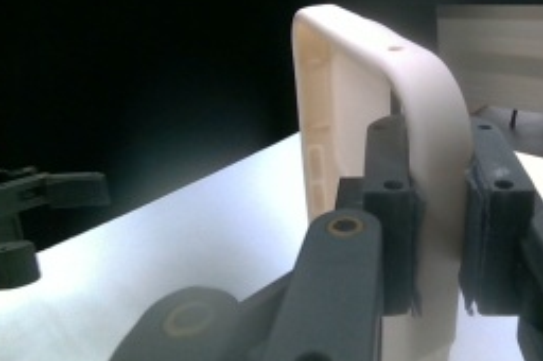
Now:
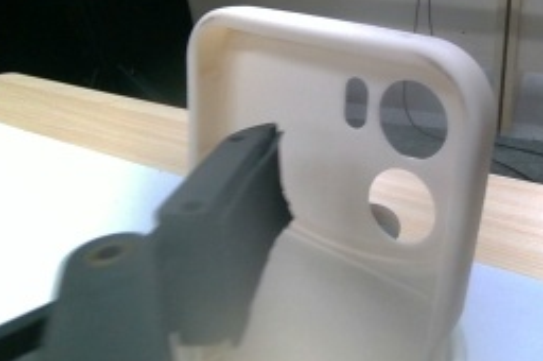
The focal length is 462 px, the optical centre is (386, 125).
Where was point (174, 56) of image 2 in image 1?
hidden
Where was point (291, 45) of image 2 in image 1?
moved
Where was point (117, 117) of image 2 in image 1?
hidden
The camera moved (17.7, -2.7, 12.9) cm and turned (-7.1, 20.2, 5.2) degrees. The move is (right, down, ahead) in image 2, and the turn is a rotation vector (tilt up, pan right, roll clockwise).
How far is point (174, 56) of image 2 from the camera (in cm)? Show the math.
Match in image 1: hidden, so can't triangulate
Depth ≈ 134.5 cm
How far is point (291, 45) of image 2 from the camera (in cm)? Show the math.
Match in image 1: it moved, so can't triangulate
Depth ≈ 11.0 cm
